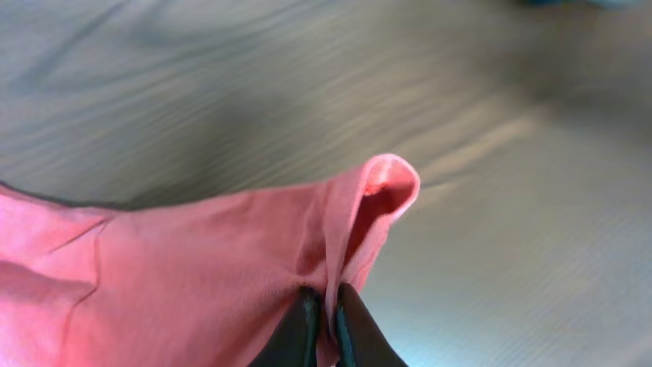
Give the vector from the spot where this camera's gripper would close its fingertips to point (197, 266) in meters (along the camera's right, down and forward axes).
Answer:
(-0.089, 0.023, 0.131)

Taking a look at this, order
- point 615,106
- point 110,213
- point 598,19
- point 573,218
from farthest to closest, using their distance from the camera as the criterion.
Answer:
point 598,19 → point 615,106 → point 573,218 → point 110,213

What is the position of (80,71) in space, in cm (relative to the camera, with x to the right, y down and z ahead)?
(-19.8, -9.0, 26.2)

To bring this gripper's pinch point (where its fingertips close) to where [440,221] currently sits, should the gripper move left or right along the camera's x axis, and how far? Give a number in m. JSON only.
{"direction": "right", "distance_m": 0.088}

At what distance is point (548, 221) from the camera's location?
264 mm

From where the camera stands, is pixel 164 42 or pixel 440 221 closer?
pixel 440 221

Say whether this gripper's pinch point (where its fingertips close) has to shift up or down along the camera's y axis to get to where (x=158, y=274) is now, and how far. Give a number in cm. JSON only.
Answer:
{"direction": "down", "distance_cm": 2.7}

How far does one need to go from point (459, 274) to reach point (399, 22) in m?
0.227

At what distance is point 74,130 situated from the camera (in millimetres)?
248

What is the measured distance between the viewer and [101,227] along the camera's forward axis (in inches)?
8.86

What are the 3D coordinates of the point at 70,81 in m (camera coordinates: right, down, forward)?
(-0.204, -0.082, 0.259)

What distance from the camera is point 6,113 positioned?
24.7 cm

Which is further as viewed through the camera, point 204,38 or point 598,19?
point 598,19

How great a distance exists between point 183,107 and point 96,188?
0.284 ft

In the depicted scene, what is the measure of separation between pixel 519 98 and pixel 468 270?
16.3 centimetres

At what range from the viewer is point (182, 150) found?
0.252m

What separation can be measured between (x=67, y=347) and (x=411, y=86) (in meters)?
0.311

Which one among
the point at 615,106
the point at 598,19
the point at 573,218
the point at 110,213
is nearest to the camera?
the point at 110,213

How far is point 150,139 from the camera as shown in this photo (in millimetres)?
252

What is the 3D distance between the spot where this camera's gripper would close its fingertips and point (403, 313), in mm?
160

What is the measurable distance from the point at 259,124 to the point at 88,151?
0.420 ft

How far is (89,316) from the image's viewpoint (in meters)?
0.211

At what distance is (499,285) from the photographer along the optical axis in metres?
0.246

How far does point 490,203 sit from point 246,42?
9.60 inches

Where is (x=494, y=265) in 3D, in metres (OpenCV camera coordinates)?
(0.126, 0.062, 0.250)

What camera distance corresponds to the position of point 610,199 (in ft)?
0.899

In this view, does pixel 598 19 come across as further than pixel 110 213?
Yes
